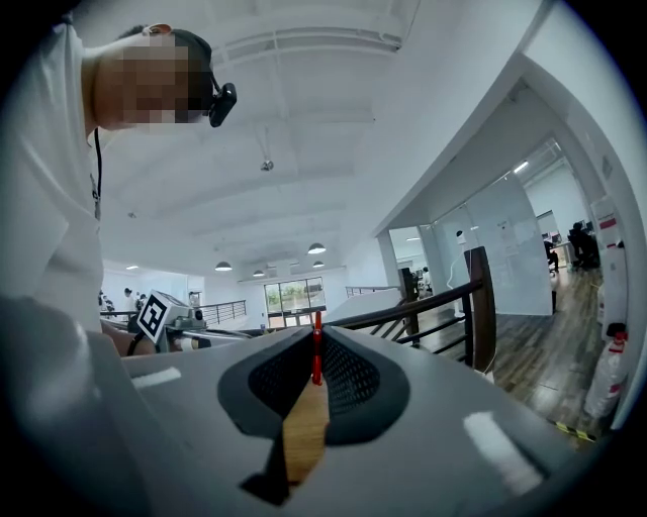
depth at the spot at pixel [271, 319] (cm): 617.7
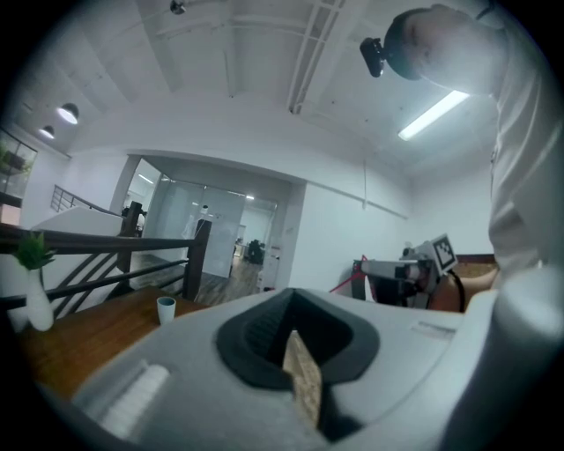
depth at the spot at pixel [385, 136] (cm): 193.7
